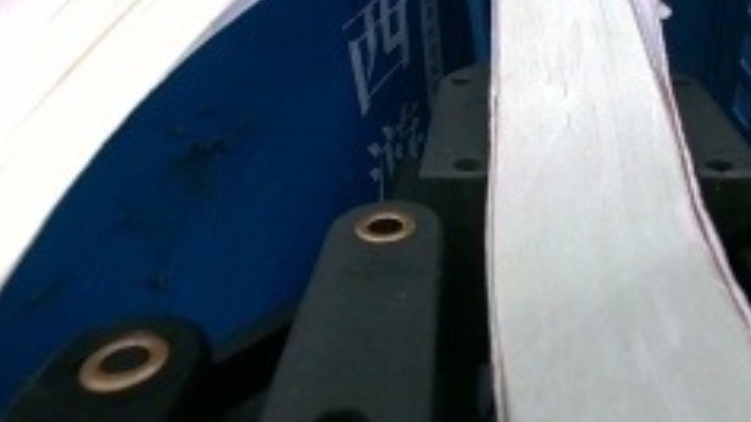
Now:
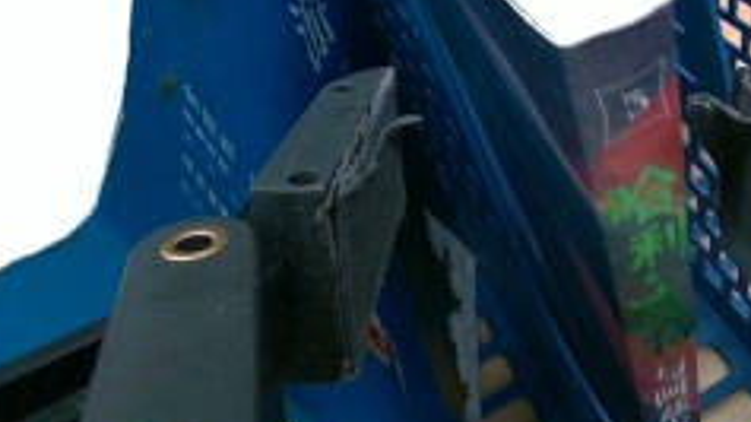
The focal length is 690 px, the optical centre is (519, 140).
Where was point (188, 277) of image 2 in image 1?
on the gripper
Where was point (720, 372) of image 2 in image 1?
out of view
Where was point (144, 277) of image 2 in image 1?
on the gripper
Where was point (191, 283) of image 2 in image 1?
on the gripper
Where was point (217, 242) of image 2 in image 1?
on the gripper
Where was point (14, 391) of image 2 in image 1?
on the gripper
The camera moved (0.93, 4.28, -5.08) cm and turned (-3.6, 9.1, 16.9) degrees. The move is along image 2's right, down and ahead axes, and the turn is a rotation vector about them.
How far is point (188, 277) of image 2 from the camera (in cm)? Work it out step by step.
In image 1: it moves with the camera, so can't triangulate
Estimated depth ~ 6.5 cm
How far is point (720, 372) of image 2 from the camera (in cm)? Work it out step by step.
In image 1: out of view, so can't triangulate
Estimated depth ~ 29.6 cm
